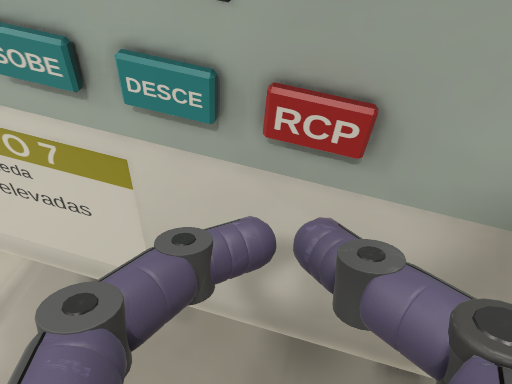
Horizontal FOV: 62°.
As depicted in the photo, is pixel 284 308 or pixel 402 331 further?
pixel 284 308

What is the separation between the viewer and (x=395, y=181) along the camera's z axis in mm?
218

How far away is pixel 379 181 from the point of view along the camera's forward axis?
22.1 cm

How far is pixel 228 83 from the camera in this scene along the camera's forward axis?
203mm

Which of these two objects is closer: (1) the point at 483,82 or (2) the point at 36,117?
(1) the point at 483,82

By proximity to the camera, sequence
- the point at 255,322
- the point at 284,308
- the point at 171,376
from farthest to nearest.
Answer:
the point at 171,376 > the point at 255,322 > the point at 284,308

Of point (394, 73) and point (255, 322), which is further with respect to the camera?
point (255, 322)

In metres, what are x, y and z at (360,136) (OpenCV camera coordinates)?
(0.048, -0.025, 0.194)

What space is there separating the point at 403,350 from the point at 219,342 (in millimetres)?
843

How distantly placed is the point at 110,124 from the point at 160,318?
0.562ft

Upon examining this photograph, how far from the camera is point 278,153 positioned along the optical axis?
226 millimetres

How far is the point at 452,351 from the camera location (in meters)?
0.084

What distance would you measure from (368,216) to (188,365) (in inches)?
28.18

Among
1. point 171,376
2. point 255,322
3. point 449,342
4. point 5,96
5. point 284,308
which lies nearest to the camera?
point 449,342

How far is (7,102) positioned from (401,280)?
0.826 ft

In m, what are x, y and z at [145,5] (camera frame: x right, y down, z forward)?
(-0.048, -0.081, 0.186)

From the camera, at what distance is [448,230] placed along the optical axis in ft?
0.772

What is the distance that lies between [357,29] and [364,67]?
0.66 inches

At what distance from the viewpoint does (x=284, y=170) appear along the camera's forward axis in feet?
0.768

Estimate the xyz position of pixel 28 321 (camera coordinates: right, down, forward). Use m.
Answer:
(-0.471, 0.268, 0.884)

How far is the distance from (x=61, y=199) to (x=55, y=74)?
0.129 m

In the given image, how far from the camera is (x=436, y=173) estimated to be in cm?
20.8

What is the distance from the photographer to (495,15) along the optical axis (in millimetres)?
152
